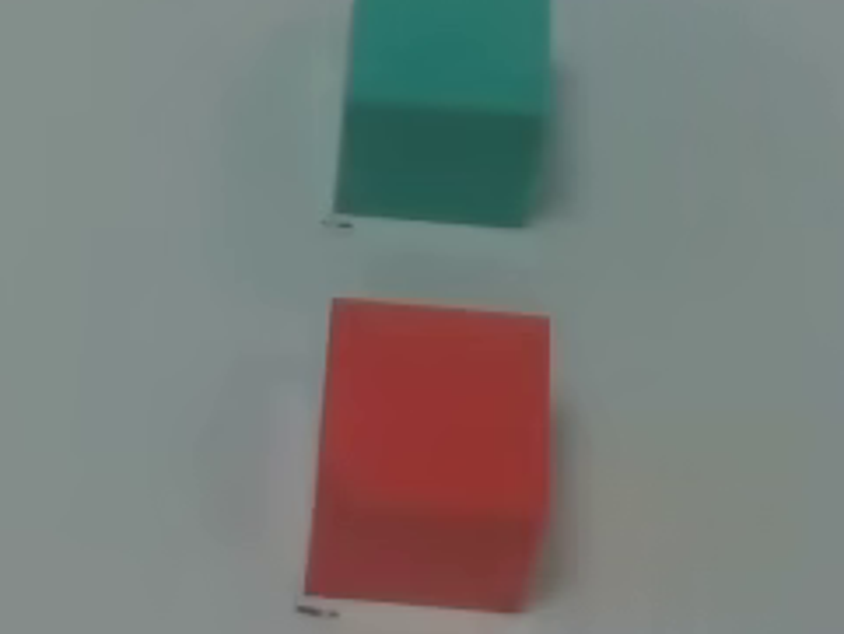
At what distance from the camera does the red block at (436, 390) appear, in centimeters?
37.3 centimeters
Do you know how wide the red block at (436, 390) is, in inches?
1.5 inches
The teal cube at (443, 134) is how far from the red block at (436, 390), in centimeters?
6.6 centimeters
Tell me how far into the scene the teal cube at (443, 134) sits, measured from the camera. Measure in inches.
16.5 inches
